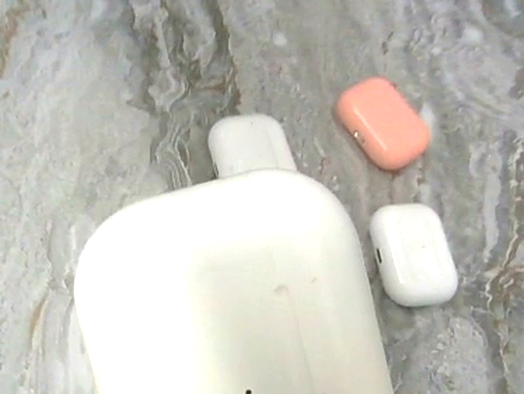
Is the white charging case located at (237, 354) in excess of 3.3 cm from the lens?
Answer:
yes
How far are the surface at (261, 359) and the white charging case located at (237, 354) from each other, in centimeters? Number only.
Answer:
0.3
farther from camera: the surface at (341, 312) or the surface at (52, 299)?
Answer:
surface at (52, 299)
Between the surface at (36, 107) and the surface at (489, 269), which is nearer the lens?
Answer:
surface at (36, 107)
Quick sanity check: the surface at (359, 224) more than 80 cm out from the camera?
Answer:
no
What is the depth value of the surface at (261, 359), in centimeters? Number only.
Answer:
7.5
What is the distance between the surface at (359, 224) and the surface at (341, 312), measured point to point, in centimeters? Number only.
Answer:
24.7
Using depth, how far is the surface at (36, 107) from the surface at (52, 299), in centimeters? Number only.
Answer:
10.5
